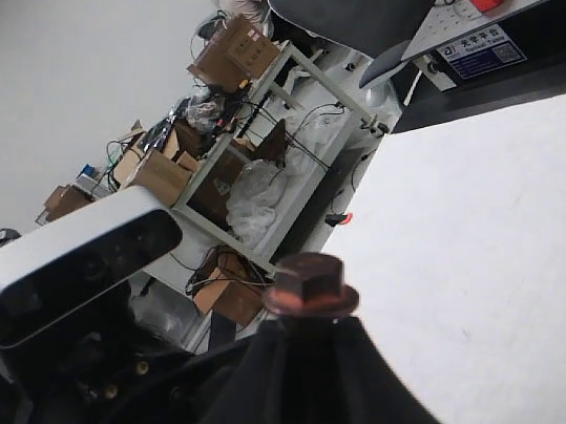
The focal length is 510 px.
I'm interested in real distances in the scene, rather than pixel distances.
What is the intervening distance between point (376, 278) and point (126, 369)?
42.8 centimetres

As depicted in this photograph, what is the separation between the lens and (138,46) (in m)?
3.441

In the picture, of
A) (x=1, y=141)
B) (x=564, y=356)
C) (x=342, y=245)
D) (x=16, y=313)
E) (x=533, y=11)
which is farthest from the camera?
(x=1, y=141)

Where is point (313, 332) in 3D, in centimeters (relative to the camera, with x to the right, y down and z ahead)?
(0.6, 2.4, 10.2)

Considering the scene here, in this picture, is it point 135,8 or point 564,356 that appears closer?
point 564,356

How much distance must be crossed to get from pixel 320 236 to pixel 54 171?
1987 millimetres

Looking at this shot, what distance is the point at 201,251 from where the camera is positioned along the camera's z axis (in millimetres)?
2519

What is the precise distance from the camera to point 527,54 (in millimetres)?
652

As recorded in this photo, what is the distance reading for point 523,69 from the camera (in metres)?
0.648

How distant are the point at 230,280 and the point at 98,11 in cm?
214.9

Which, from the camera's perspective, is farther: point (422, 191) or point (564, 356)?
point (422, 191)

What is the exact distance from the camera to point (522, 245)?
465 millimetres

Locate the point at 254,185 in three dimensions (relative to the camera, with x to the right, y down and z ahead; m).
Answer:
(-0.139, -0.132, 2.541)

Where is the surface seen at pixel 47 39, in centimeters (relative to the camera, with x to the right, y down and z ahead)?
(-146.2, -107.8, 329.1)

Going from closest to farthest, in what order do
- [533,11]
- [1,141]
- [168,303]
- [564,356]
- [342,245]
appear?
[564,356]
[533,11]
[342,245]
[168,303]
[1,141]

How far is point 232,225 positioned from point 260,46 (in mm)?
819

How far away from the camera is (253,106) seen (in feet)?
7.550

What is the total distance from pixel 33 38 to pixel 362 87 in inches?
106.62

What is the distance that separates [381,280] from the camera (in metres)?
0.604

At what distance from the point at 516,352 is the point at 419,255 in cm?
18.4

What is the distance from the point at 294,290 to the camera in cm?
10.1

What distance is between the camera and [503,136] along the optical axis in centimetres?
58.2

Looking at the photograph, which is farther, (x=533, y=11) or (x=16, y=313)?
(x=533, y=11)
